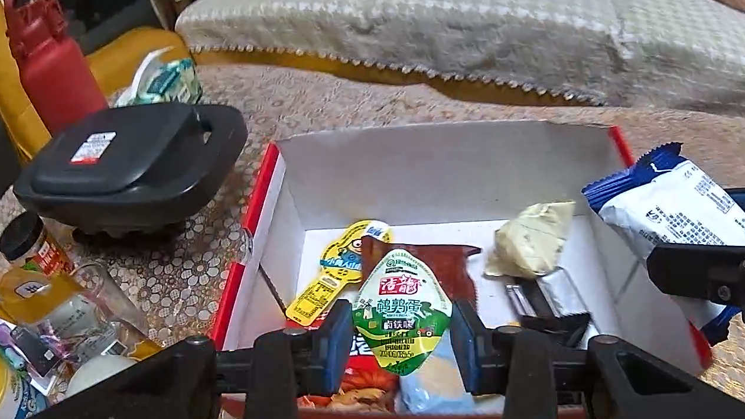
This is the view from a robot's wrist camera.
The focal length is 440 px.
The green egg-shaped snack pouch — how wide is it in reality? 0.033 m
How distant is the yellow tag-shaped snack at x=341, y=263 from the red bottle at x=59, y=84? 0.454 m
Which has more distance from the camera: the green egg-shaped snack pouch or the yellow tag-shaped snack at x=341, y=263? the yellow tag-shaped snack
